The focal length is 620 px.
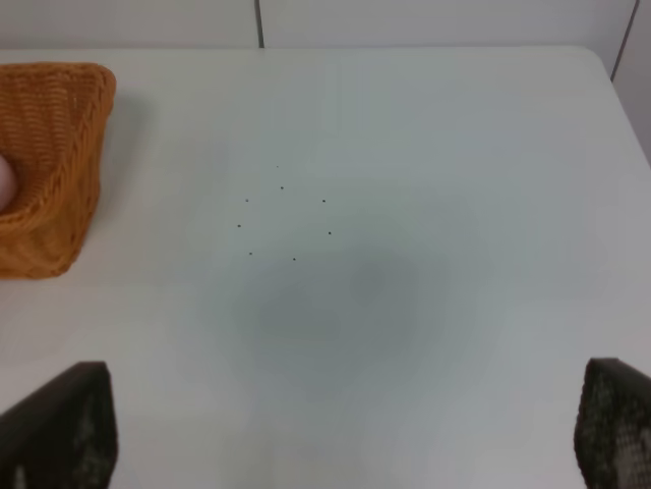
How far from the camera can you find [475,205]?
0.529 m

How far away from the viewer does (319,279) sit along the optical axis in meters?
0.474

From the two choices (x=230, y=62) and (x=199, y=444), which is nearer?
(x=199, y=444)

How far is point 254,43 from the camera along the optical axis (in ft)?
2.319

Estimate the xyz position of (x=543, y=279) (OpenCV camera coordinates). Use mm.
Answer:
(165, 26, 476)

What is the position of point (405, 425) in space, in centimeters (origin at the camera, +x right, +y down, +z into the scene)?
(5.0, 11.5, 39.8)

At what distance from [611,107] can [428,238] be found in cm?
26.8

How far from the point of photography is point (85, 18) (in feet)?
2.263

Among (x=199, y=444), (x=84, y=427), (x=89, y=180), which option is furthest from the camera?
(x=89, y=180)

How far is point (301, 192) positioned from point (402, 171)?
0.094 meters

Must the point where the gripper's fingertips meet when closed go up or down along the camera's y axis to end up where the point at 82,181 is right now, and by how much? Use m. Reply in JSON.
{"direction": "up", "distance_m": 0.078}

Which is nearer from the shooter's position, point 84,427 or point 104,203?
point 84,427

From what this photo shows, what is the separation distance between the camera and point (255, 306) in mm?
457

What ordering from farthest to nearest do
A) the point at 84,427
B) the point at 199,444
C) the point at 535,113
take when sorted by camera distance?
1. the point at 535,113
2. the point at 199,444
3. the point at 84,427

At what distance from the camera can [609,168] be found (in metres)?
0.562

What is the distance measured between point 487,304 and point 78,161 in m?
0.316

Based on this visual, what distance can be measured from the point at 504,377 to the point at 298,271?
0.168 m

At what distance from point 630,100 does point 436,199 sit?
1.196 ft

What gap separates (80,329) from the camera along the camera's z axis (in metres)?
0.443

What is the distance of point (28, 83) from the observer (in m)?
0.523

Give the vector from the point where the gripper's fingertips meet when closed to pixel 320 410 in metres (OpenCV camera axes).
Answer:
(-0.007, 0.077, 0.284)

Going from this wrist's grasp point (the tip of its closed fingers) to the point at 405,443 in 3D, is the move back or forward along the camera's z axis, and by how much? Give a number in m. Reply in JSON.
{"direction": "forward", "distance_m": 0.270}

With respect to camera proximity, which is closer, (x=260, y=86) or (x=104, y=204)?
(x=104, y=204)

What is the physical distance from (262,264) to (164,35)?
14.08 inches

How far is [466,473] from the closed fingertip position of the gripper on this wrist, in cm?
29.1

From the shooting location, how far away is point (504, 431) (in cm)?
39.5

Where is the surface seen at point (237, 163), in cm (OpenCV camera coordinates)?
(-8.2, -7.4, 56.1)
